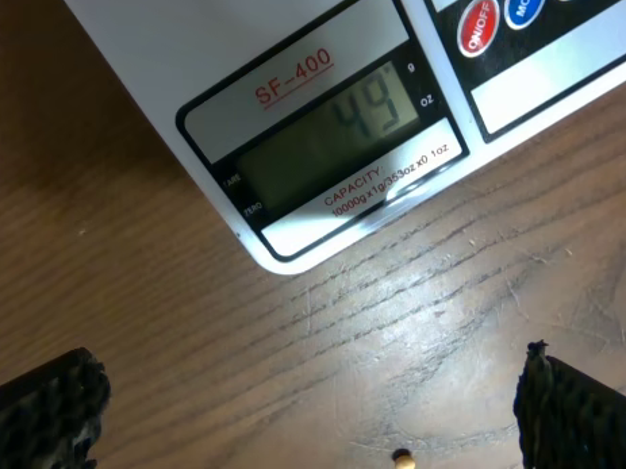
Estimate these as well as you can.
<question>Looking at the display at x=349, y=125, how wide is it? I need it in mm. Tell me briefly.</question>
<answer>Somewhere near 19 mm.</answer>
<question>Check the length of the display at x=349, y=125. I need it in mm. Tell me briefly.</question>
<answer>I make the display at x=349, y=125 about 52 mm.</answer>
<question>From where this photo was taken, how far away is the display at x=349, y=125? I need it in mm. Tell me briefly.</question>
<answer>126 mm from the camera.</answer>
